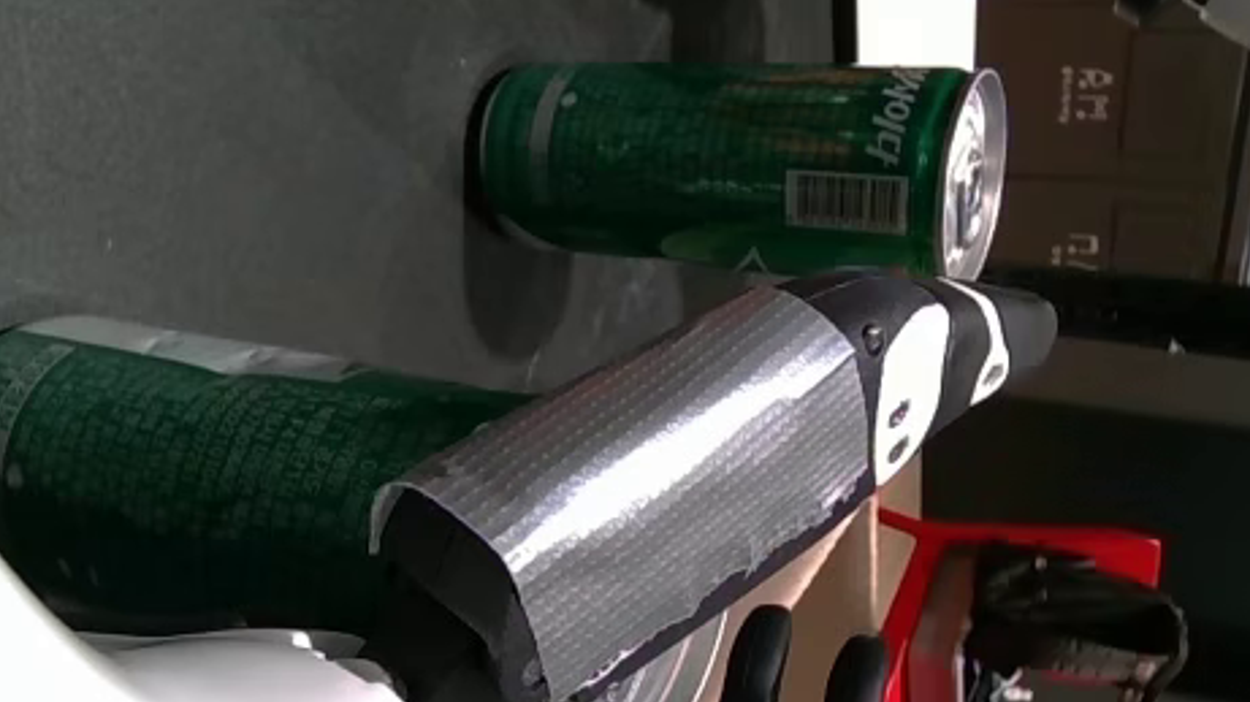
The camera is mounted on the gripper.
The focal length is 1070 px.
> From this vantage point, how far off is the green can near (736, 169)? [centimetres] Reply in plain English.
In this image, the depth of the green can near (736, 169) is roughly 24 cm.
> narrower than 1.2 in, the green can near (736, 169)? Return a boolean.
False
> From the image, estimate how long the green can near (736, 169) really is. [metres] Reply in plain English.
At full length, the green can near (736, 169) measures close to 0.13 m.
